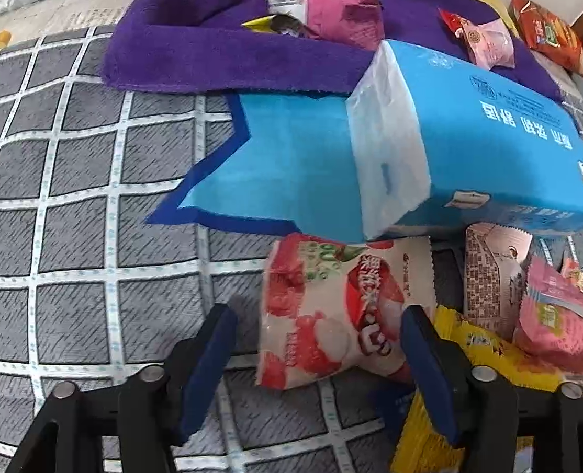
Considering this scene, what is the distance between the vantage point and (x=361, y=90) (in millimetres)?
155

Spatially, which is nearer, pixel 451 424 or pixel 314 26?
pixel 451 424

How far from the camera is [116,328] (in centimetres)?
11.2

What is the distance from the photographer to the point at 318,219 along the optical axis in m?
0.15

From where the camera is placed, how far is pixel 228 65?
14.2 cm

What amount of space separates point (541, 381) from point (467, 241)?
0.245 ft

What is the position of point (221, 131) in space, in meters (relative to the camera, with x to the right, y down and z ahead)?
(-0.036, -0.052, 0.153)

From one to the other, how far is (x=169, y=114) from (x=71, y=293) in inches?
3.90

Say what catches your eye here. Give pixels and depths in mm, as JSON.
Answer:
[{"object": "white-and-red lychee snack bag", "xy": [334, 310], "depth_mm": 112}, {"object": "blue tissue pack", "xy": [470, 158], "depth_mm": 105}, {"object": "purple cloth", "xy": [230, 48], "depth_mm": 136}, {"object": "yellow packet", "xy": [505, 361], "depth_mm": 92}, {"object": "pink packet", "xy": [559, 325], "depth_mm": 94}]

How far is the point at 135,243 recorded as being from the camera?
0.13m

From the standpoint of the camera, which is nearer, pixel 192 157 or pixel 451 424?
pixel 451 424

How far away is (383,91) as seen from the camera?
0.431ft

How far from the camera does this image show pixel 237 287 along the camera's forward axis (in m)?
0.13

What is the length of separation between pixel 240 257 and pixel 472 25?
276mm

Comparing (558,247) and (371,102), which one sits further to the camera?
(558,247)

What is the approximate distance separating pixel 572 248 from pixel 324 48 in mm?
231

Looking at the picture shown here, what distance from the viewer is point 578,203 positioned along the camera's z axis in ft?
0.39

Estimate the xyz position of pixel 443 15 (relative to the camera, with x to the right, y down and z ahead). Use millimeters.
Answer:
(145, -218, 236)
